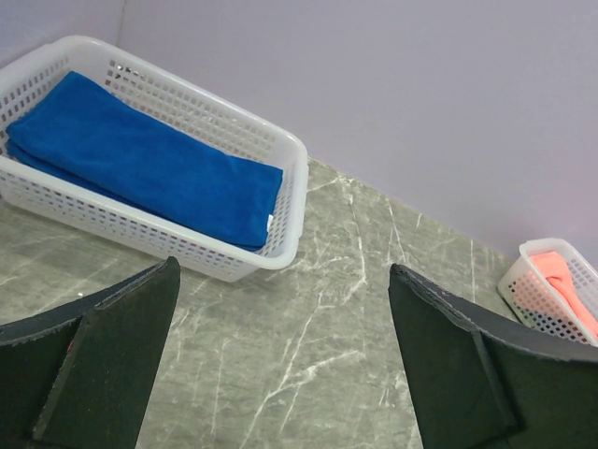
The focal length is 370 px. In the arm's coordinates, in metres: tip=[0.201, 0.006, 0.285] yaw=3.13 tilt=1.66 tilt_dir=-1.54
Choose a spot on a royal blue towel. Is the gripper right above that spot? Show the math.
Royal blue towel: at (81, 136)
Where the gripper would land: (146, 441)
Error right in the picture ≈ -0.172 m
Error up in the picture ≈ 0.280 m
Picture right, in the arm's axes = (cos(yaw), sin(yaw)) = (cos(3.13), sin(3.13)) = (-1.000, 0.012)
Picture up, in the arm's axes = (-sin(yaw), cos(yaw)) = (-0.012, -1.000)
Move = error right × picture right + error up × picture up = -0.172 × (-1.000, 0.012) + 0.280 × (-0.012, -1.000) = (0.169, -0.282) m
Goal = tip + move = (0.201, 0.006) + (0.169, -0.282) = (0.370, -0.276) m
Length of the move = √(0.169² + (-0.282)²) = 0.329 m
Lined up (within 0.02 m)? 0.329 ≥ 0.02, so no
